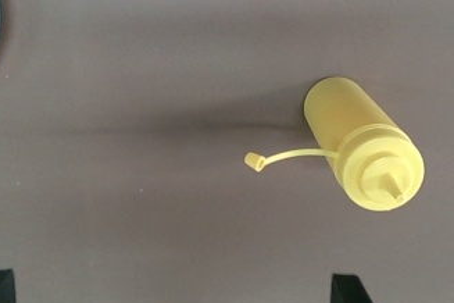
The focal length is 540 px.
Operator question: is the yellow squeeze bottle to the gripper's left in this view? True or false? False.
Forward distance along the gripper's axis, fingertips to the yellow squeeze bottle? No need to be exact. 223 millimeters.
